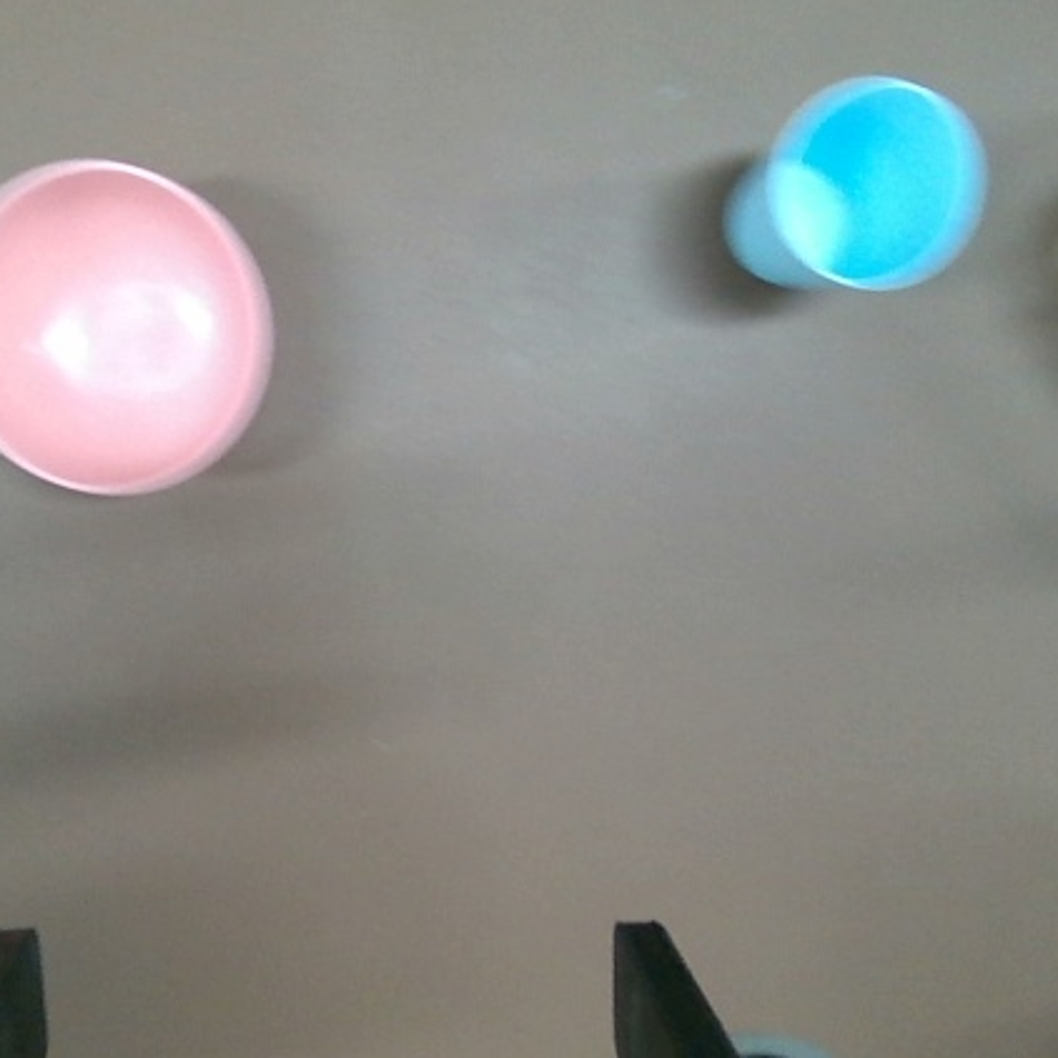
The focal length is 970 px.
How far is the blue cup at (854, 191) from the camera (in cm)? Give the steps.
Physical size ≈ 8.5 cm
Edges: (854, 78), (854, 287)
Apparent size = 287 - 78 = 209 px
Depth = focal length × physical size / apparent size = 970 × 8.5 / 209 = 39.4 cm
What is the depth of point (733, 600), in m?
0.481
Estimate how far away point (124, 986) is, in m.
0.515
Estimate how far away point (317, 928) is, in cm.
51.0
